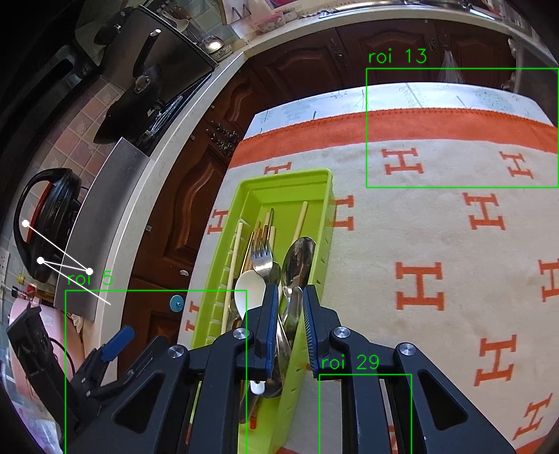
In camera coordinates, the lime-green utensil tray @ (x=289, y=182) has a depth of 9.3 inches.
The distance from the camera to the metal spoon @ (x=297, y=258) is 7.8 inches.
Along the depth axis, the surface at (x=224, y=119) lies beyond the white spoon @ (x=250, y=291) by 12.5 inches.
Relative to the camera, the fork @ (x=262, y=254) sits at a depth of 8.7 inches.
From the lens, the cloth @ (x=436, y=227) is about 6.9 inches away.
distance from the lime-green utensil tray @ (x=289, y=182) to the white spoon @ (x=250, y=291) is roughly 5.0 inches
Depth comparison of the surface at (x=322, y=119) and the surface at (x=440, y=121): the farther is the surface at (x=322, y=119).
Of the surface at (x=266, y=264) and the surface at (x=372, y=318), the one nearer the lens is the surface at (x=372, y=318).
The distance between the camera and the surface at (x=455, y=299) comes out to 5.6 inches.
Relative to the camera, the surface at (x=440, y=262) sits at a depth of 6.4 inches.
